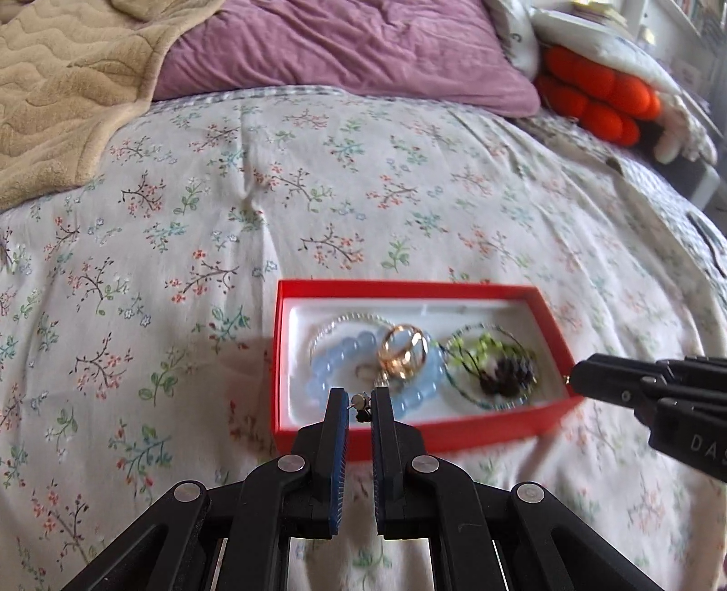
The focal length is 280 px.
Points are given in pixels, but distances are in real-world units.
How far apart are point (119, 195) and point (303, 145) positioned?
0.226 m

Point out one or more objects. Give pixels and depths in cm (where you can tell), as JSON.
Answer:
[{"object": "gold ring", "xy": [405, 350]}, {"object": "red jewelry box", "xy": [555, 336], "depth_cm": 19.2}, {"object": "small stud earring", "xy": [360, 400]}, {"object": "blue bead bracelet", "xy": [327, 368]}, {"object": "green bead necklace", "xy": [482, 348]}]

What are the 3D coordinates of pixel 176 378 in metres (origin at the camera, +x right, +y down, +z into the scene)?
(-0.121, 0.048, 0.185)

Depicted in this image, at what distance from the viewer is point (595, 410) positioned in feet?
0.681

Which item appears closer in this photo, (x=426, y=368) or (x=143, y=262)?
(x=426, y=368)

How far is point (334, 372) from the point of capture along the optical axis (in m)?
0.173

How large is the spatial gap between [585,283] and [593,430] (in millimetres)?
165

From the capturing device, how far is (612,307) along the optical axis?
280 mm

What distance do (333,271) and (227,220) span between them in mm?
120

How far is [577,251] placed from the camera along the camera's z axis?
1.058 feet

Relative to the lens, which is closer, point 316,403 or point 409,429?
point 409,429

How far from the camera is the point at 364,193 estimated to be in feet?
1.116

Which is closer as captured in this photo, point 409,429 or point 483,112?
point 409,429

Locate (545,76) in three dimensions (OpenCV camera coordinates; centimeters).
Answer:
(47.6, -59.5, 60.8)

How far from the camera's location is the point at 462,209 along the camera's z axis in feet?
1.131

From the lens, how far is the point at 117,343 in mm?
193

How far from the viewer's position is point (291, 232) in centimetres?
29.2

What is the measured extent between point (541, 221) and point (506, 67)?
1.622 ft
